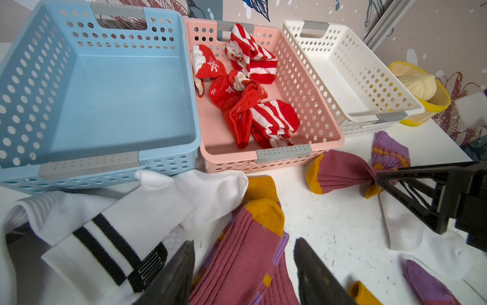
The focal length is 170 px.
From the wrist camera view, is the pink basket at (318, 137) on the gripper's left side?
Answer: No.
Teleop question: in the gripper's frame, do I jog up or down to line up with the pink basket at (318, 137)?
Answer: Down.
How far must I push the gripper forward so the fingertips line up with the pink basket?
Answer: 0.211 meters.
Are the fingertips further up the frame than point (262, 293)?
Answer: Yes.
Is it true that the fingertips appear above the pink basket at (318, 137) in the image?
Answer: No.
